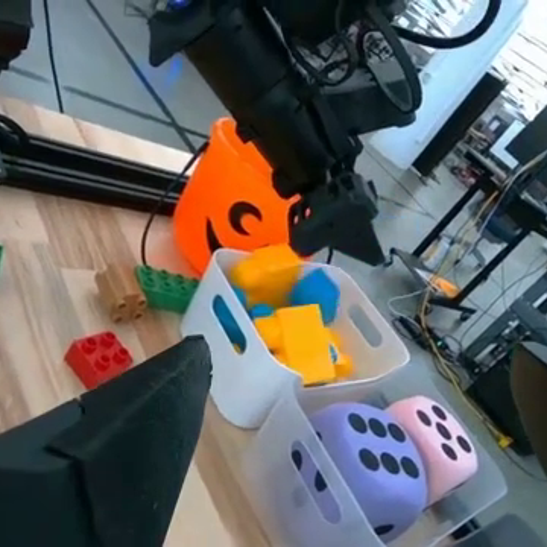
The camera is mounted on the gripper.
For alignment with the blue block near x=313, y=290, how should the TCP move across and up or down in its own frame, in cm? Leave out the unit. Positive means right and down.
-1.4, 12.1
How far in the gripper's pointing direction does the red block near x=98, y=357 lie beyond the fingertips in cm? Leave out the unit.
20.6
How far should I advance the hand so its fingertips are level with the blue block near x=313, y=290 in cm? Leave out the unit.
33.6
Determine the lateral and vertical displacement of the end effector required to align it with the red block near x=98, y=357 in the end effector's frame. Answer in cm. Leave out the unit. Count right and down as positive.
-16.4, 11.9
